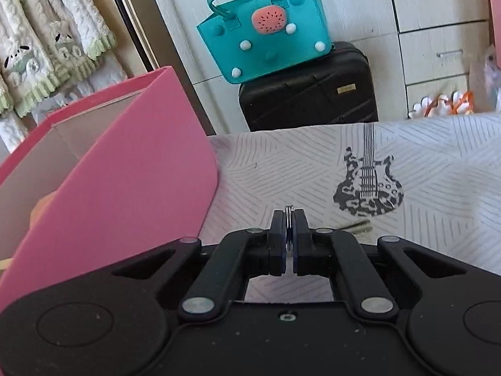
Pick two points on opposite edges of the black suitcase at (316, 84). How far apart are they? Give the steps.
Physical span ≈ 35.2 cm
Opposite edges: (239, 91), (372, 80)
Apparent span = √((372 - 239)² + (91 - 80)²) = 133 px
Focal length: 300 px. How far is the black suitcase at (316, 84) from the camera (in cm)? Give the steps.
Depth = focal length × physical span / apparent span = 300 × 35.2 / 133 = 79.4 cm
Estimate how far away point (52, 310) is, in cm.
4.4
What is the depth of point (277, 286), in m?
0.174
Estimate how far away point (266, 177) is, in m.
0.259
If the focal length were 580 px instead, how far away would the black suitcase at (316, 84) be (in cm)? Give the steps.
Depth = focal length × physical span / apparent span = 580 × 35.2 / 133 = 153.5 cm
